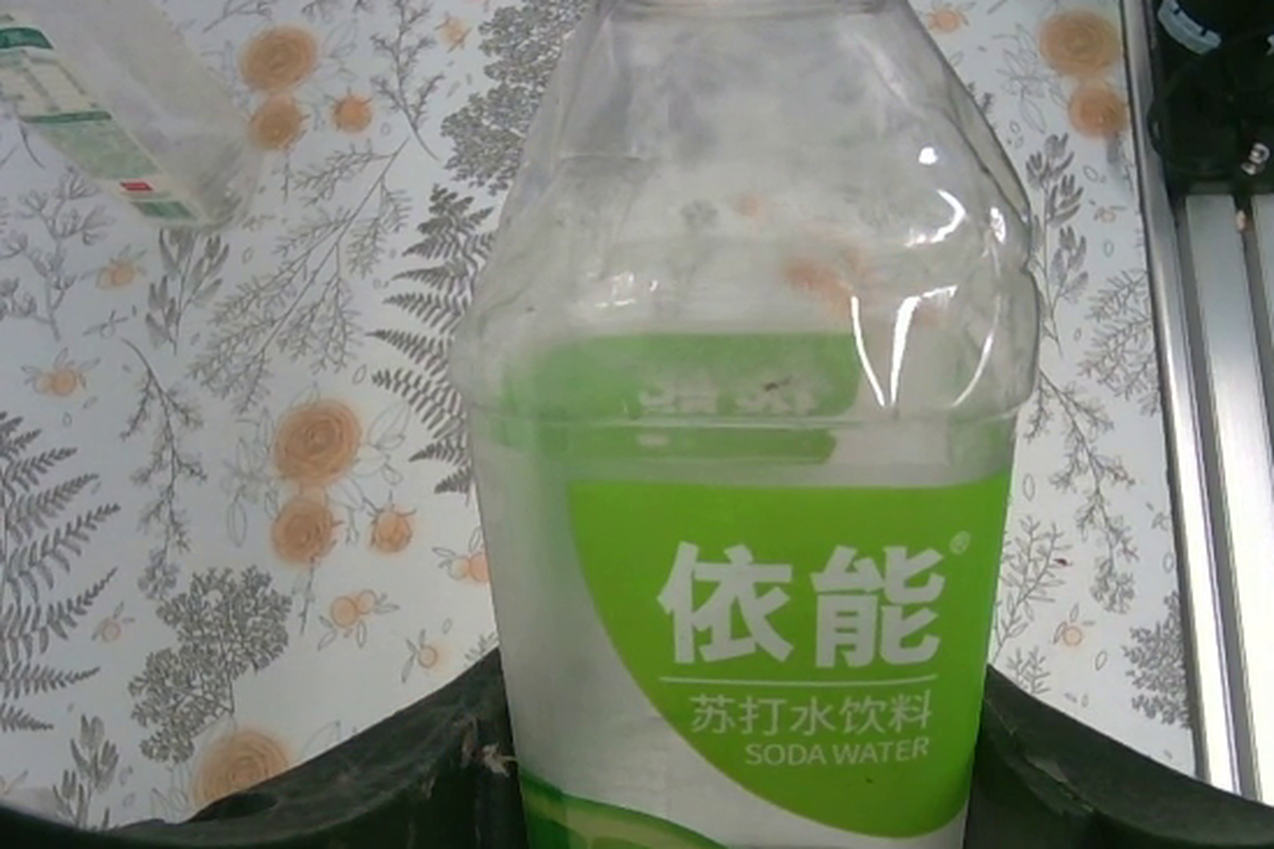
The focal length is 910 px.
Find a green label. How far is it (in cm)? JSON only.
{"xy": [801, 627], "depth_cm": 8.5}
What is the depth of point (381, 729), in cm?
9.8
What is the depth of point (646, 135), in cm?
8.8
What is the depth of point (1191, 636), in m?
0.36
